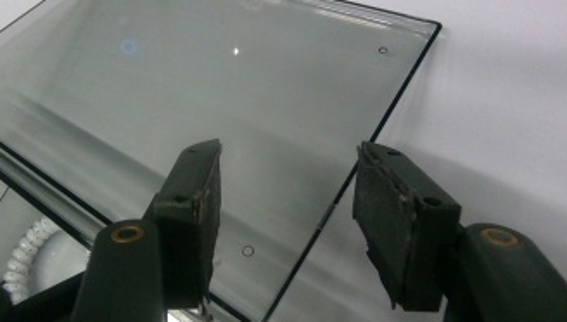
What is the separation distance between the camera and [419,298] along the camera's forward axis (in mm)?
79

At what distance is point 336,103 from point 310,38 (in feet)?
0.107

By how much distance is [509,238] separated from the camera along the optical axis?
7.1cm

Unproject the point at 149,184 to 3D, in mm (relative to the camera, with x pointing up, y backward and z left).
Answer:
(-10, -157, 57)

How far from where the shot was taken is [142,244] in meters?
0.064

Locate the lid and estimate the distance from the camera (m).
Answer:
(215, 96), 0.162 m

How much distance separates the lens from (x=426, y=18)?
0.488 feet

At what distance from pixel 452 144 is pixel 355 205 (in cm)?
4.9

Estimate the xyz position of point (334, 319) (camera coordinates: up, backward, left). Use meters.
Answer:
(-0.051, -0.124, -0.016)

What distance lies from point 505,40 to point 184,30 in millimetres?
134

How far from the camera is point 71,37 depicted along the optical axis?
19.8cm

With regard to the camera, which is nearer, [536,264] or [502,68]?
[536,264]

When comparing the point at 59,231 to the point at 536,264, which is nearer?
the point at 536,264

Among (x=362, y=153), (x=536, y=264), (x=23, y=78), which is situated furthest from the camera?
(x=23, y=78)

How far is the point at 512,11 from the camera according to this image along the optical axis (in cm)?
14.2

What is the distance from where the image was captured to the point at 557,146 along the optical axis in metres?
0.125

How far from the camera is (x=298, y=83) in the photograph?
0.154m

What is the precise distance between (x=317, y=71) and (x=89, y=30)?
0.132 meters
